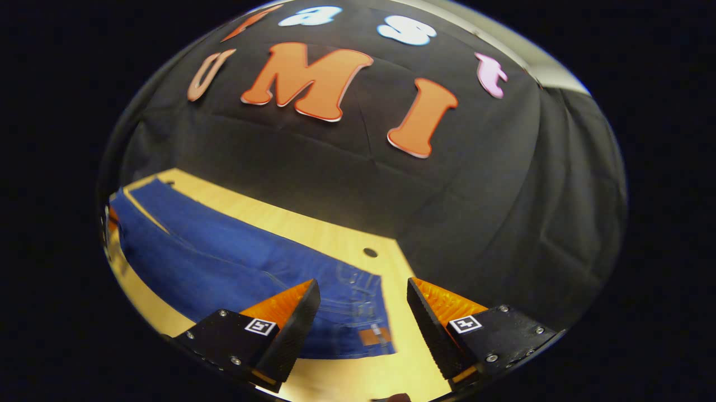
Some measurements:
Which is farther from the spot the photo was taken from, the waist at (367, 312) or the spot at (365, 199)?
A) the spot at (365, 199)
B) the waist at (367, 312)
Answer: A
Which is farther from the spot the photo was taken from, the spot at (241, 164) or the jeans at (224, 273)?
A) the jeans at (224, 273)
B) the spot at (241, 164)
Answer: B
Which is farther from the spot the photo was taken from, the spot at (409, 328) or the spot at (400, 129)?
A) the spot at (409, 328)
B) the spot at (400, 129)
Answer: B
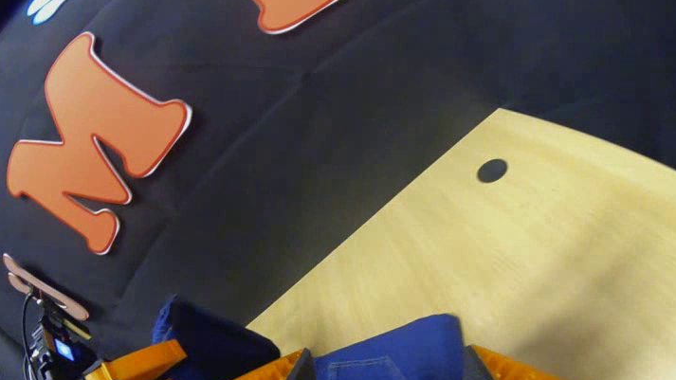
Which is farther from the spot the photo was taken from, the table at (576, 255) or the spot at (455, 77)?
A) the spot at (455, 77)
B) the table at (576, 255)
Answer: A
Which is farther from the spot the photo was taken from, the spot at (415, 253) or the spot at (477, 87)?
A) the spot at (415, 253)
B) the spot at (477, 87)
Answer: B
Which is farther from the spot the photo was taken from, the spot at (311, 267) or the spot at (416, 310)?
A) the spot at (416, 310)
B) the spot at (311, 267)
Answer: B
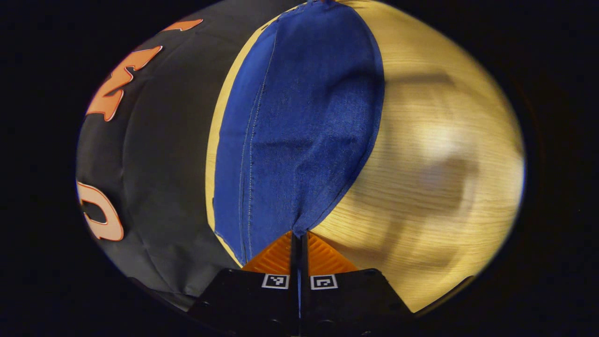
Which is farther from the spot the photo was taken from, the spot at (343, 137) or the spot at (238, 257)?
A) the spot at (238, 257)
B) the spot at (343, 137)
Answer: A
Which is farther from the spot the photo was taken from, the spot at (184, 192) or the spot at (246, 108)?
A) the spot at (246, 108)
B) the spot at (184, 192)
Answer: B
Which is farther from the spot the photo was taken from, the spot at (189, 165) or the spot at (293, 179)?
A) the spot at (189, 165)
B) the spot at (293, 179)
Answer: A
